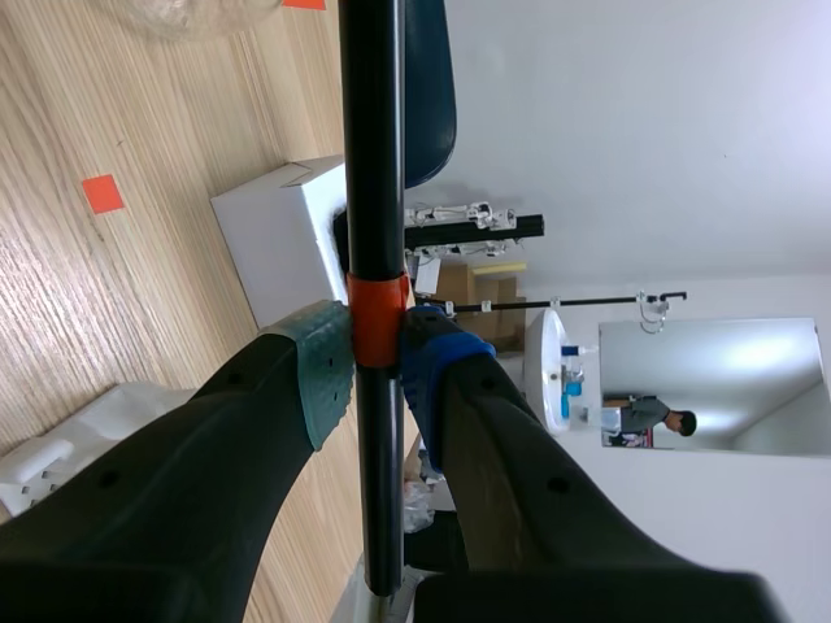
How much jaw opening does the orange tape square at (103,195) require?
~1.7 centimetres

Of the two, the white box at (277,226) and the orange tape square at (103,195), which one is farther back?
the white box

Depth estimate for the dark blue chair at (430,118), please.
~65.6 centimetres

